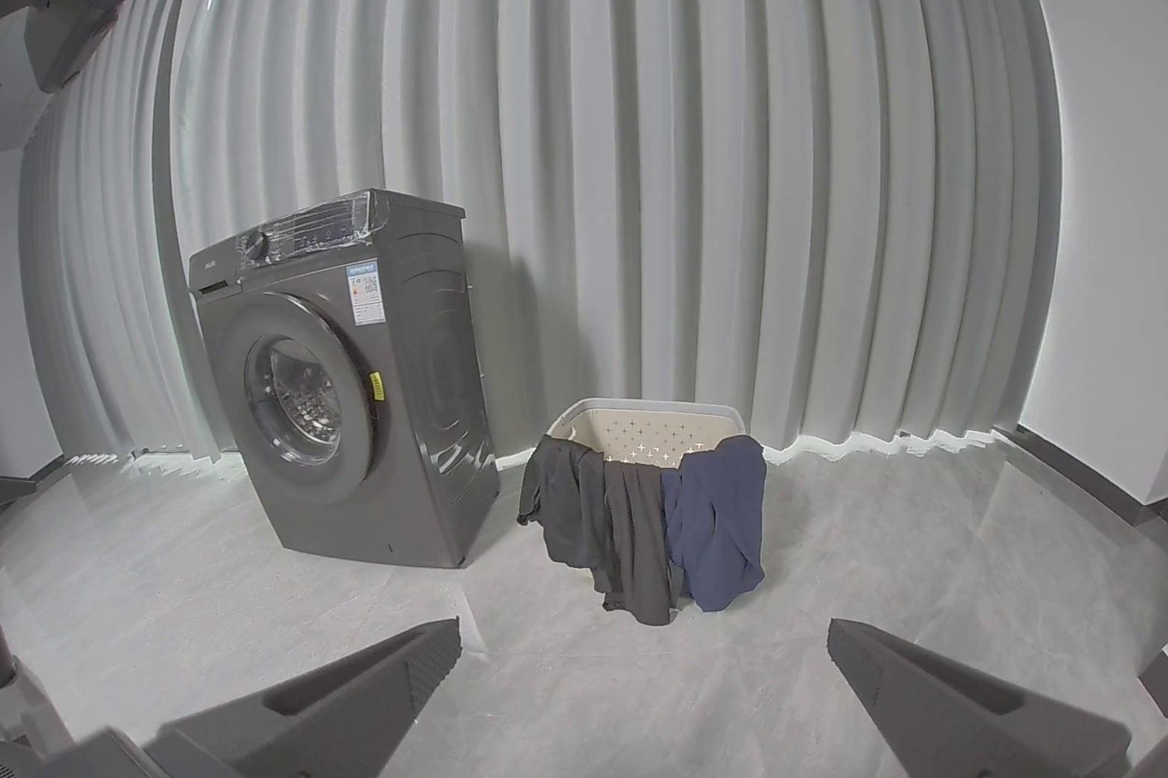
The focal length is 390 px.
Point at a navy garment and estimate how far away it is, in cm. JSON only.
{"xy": [717, 521], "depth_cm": 66.4}
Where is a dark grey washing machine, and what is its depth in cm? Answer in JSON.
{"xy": [343, 379], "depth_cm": 62.7}
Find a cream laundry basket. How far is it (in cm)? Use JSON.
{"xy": [650, 429], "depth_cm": 93.4}
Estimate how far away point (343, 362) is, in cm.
60.9
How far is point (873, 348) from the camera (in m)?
1.294
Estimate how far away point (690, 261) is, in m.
1.134
